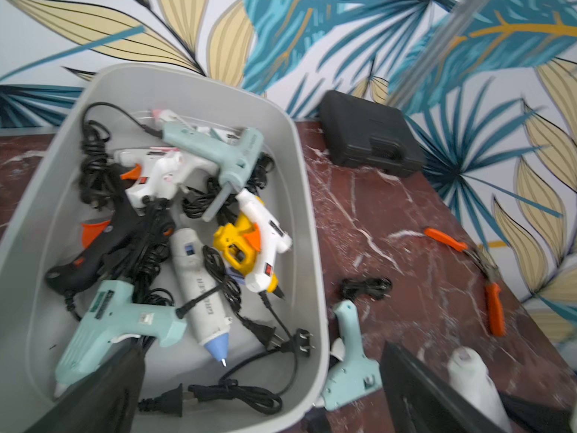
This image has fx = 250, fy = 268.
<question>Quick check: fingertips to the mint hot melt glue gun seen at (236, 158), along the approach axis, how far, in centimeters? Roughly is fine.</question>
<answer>32</answer>
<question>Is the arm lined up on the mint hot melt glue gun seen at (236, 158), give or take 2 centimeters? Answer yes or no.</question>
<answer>No</answer>
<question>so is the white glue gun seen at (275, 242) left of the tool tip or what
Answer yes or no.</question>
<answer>No</answer>
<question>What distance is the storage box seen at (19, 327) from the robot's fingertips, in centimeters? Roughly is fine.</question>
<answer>28</answer>
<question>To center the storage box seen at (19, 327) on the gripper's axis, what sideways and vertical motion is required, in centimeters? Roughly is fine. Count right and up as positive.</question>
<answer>-23, -11</answer>
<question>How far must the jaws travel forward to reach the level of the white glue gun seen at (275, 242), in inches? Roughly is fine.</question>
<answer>9</answer>
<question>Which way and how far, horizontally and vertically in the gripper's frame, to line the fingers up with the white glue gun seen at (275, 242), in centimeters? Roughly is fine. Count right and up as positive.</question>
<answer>2, -10</answer>
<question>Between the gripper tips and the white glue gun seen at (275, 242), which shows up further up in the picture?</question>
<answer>The white glue gun seen at (275, 242)</answer>
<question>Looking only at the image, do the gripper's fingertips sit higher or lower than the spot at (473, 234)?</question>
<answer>Lower</answer>
